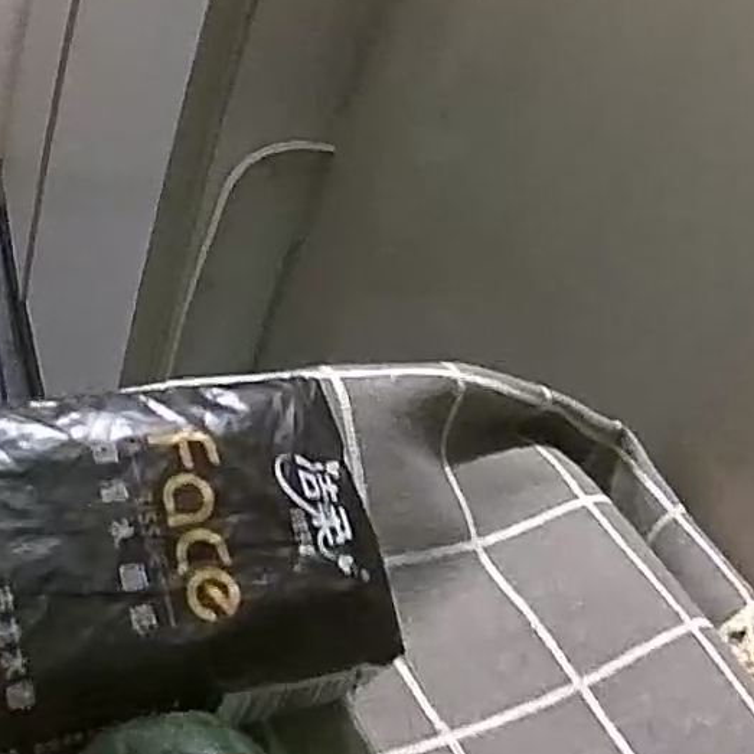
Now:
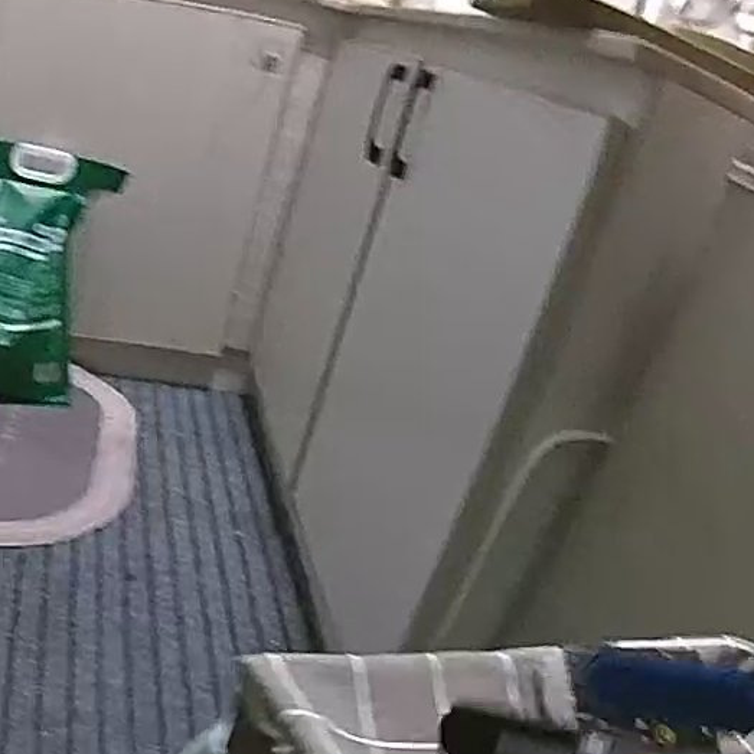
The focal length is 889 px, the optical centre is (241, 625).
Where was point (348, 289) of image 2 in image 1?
[63, 54]
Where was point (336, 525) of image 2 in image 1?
[54, 328]
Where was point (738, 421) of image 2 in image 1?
[500, 62]
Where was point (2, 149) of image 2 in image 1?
out of view
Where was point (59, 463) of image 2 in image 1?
out of view
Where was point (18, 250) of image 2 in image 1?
out of view
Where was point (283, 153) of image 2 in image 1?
out of view
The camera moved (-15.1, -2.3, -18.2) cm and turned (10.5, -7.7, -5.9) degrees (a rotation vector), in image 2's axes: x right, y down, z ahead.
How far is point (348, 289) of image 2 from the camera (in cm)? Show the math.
Same point in image 1: (63, 54)
Lens distortion: too large to triangulate
Estimated depth ≈ 104.5 cm
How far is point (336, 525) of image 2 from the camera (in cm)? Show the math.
Same point in image 1: (54, 328)
Lens distortion: too large to triangulate
Estimated depth ≈ 100.9 cm
